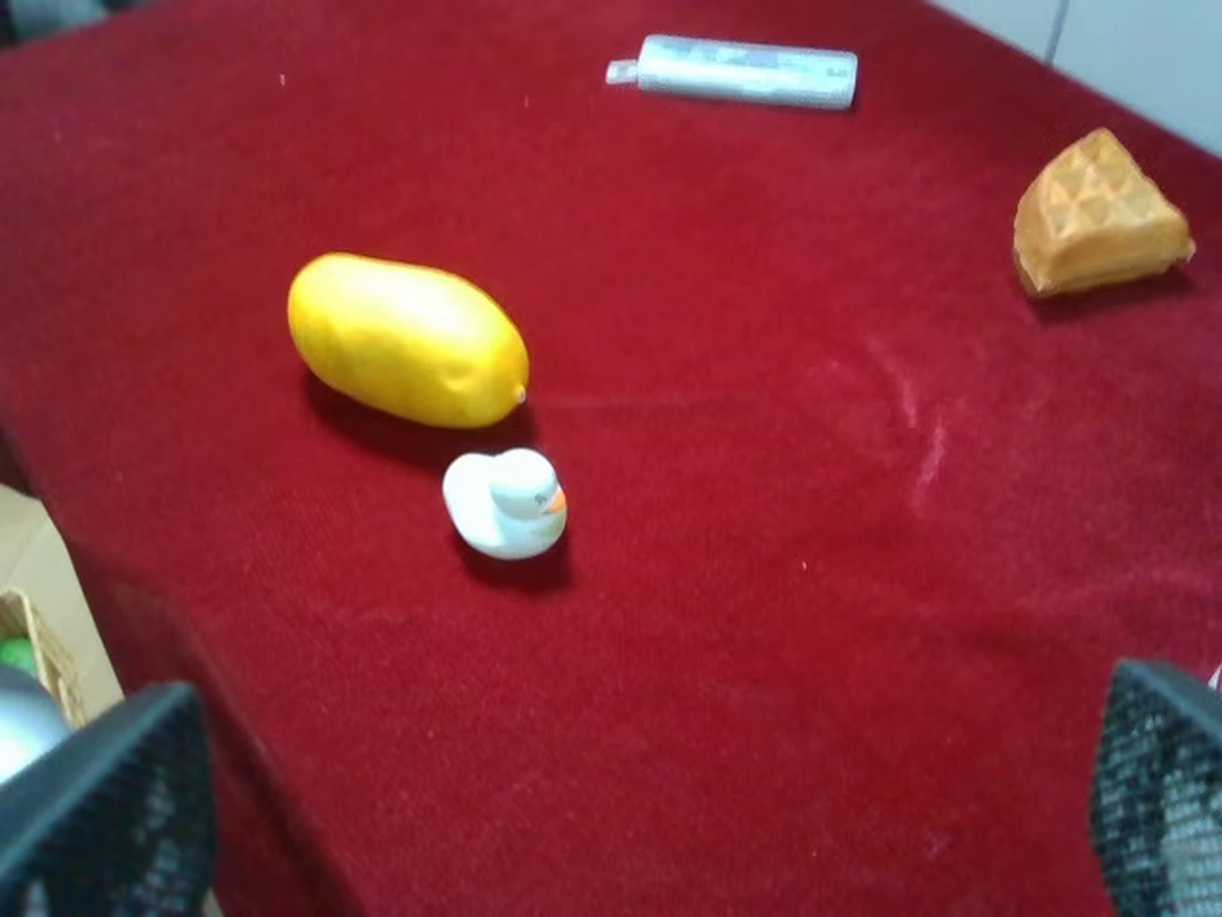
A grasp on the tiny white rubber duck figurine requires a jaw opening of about 5 centimetres.
